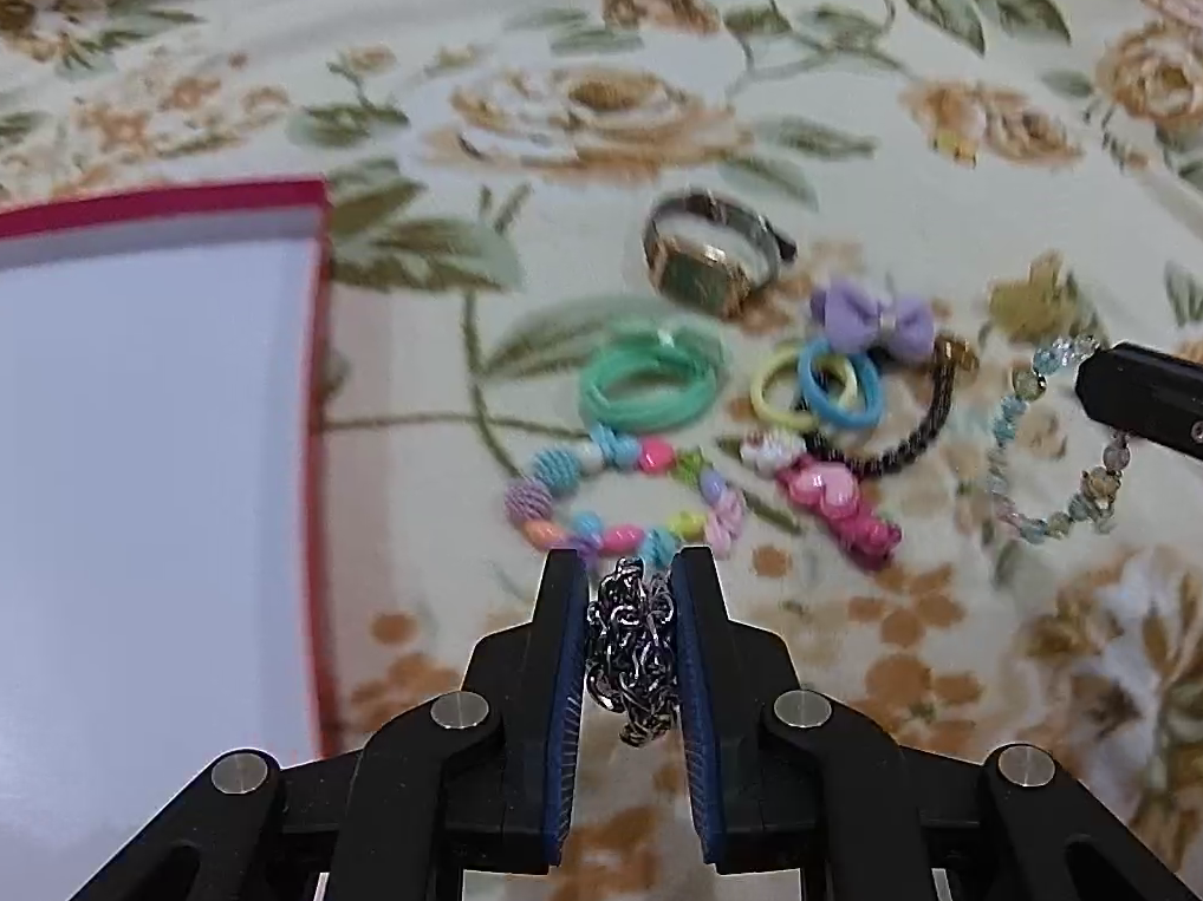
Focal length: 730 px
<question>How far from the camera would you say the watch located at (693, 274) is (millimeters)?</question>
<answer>About 277 millimeters from the camera.</answer>
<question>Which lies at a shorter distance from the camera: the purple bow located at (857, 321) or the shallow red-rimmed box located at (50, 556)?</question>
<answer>It looks like the shallow red-rimmed box is nearer.</answer>
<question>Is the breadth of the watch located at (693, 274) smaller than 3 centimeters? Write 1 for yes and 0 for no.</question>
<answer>0</answer>
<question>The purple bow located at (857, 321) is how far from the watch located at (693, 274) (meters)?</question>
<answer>Approximately 0.07 meters.</answer>
